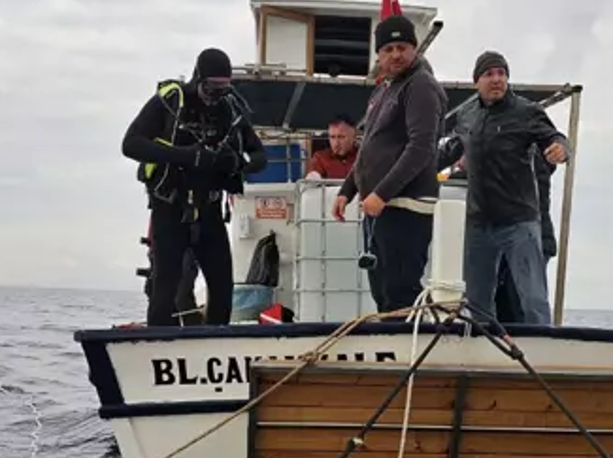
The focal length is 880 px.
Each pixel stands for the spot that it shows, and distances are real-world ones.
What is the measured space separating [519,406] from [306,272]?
111 inches

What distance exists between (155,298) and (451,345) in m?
2.22

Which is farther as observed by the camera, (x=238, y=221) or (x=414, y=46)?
(x=238, y=221)

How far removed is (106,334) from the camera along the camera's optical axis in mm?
5384

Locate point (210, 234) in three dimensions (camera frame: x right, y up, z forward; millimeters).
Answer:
(-691, -48, 6388)

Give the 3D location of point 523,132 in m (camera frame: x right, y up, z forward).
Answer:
(1.55, 0.68, 6.34)

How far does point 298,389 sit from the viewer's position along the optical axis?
5101 mm

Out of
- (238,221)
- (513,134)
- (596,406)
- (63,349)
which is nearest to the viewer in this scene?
(596,406)

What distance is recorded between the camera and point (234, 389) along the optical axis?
5385 millimetres

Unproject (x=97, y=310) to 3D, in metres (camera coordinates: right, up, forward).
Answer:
(-15.59, -6.10, 65.69)

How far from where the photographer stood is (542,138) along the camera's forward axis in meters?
6.35

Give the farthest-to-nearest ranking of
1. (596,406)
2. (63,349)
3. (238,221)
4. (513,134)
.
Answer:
(63,349) > (238,221) > (513,134) > (596,406)

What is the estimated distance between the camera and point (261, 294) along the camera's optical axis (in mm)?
8555

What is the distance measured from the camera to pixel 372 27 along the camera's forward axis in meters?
10.9

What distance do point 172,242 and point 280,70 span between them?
343cm

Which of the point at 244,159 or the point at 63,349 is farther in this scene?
the point at 63,349

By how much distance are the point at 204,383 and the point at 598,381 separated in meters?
2.37

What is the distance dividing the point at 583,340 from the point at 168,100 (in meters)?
3.20

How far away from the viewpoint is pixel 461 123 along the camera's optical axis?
6.77 metres

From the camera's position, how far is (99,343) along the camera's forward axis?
540 centimetres

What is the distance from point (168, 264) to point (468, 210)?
7.38ft

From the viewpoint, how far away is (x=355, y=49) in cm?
1114

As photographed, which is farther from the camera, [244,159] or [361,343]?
[244,159]
